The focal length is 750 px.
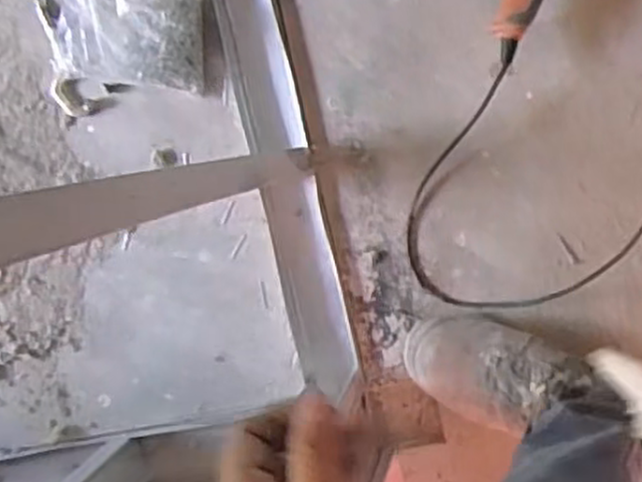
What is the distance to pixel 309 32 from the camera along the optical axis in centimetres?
91.4

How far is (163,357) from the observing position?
40.24 inches

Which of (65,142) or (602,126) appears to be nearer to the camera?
(602,126)

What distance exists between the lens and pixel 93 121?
3.243ft

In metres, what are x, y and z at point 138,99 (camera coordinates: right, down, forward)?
(-0.232, -0.181, 0.973)

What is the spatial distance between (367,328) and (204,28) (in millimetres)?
423

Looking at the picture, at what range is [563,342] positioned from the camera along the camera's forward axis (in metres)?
0.901

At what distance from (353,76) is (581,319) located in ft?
1.333

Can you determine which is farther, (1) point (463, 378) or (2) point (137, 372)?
(2) point (137, 372)

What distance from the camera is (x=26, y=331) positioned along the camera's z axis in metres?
1.048

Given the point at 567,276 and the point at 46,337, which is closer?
the point at 567,276

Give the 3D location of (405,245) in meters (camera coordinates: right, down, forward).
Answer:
(0.105, 0.006, 0.922)

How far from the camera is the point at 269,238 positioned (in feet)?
3.158

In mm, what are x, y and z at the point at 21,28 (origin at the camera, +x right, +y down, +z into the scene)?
(-382, -272, 983)

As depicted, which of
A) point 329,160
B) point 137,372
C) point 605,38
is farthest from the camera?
point 137,372

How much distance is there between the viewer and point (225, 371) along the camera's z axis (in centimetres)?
101.4

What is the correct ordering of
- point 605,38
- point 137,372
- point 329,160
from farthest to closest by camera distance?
point 137,372, point 329,160, point 605,38

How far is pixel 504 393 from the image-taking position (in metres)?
0.839

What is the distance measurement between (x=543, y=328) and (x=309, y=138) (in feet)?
1.216

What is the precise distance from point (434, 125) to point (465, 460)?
42.5 cm

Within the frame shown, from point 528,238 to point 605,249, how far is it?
9.2 cm

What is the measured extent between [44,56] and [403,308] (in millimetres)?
559

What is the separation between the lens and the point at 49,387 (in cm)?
106.1
